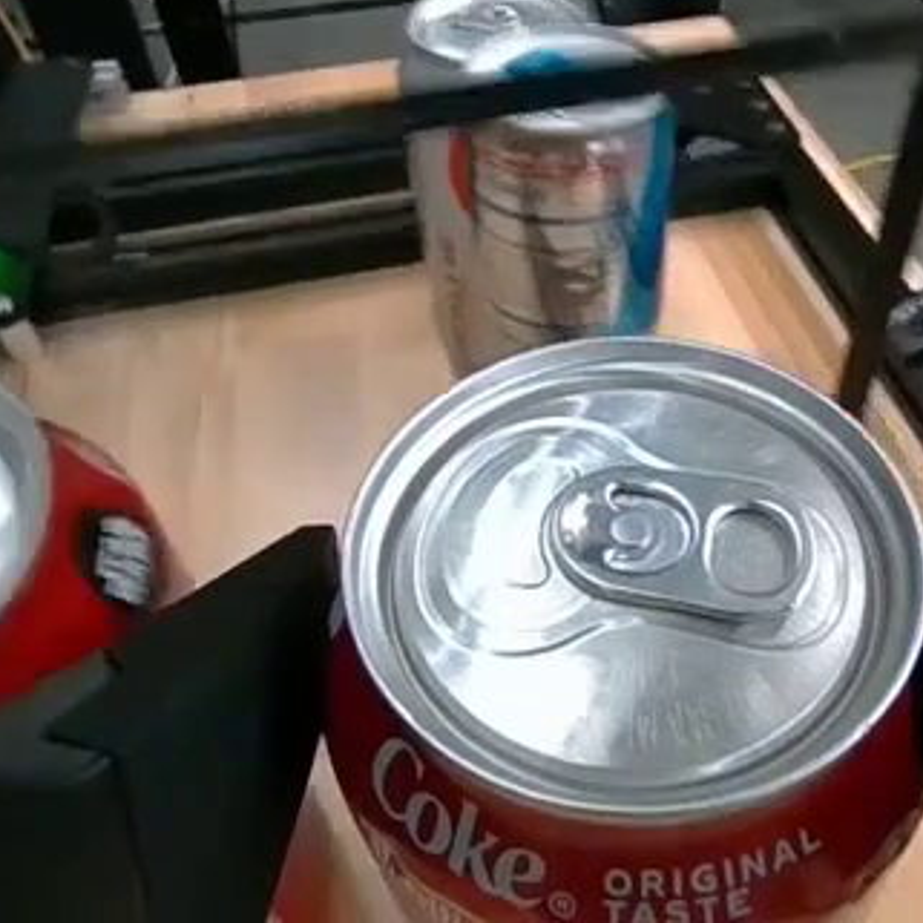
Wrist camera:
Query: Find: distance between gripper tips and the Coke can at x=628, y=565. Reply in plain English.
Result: The Euclidean distance from the gripper fingertips to the Coke can at x=628, y=565 is 23 mm.
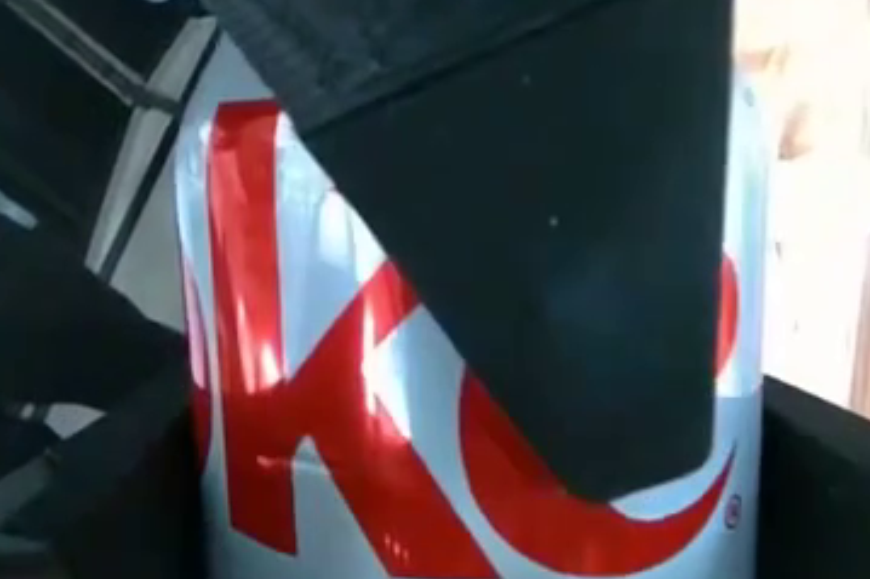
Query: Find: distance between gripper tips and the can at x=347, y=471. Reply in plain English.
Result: The Euclidean distance from the gripper fingertips to the can at x=347, y=471 is 42 mm.
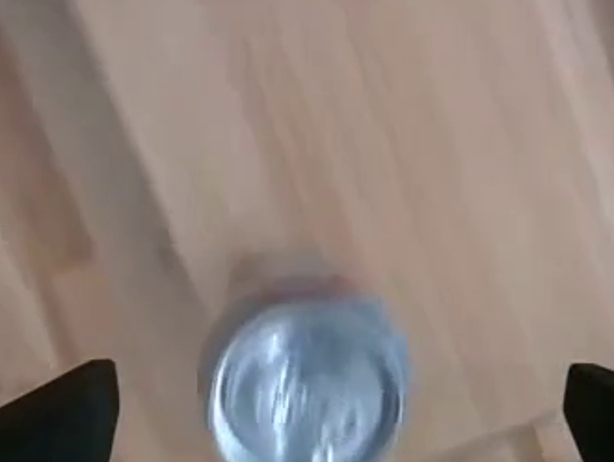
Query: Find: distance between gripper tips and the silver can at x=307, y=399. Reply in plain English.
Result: The Euclidean distance from the gripper fingertips to the silver can at x=307, y=399 is 63 mm.
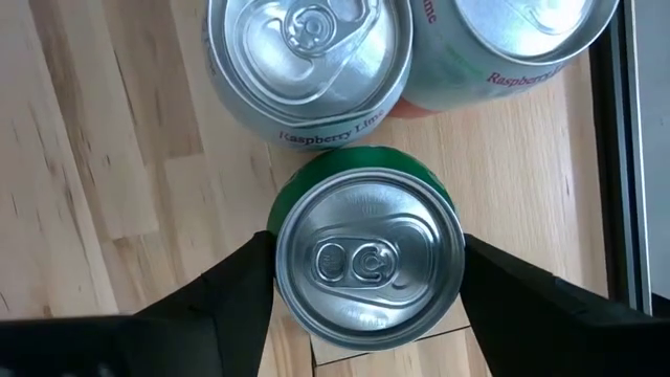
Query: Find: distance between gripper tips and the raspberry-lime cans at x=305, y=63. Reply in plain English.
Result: The Euclidean distance from the gripper fingertips to the raspberry-lime cans at x=305, y=63 is 59 mm.
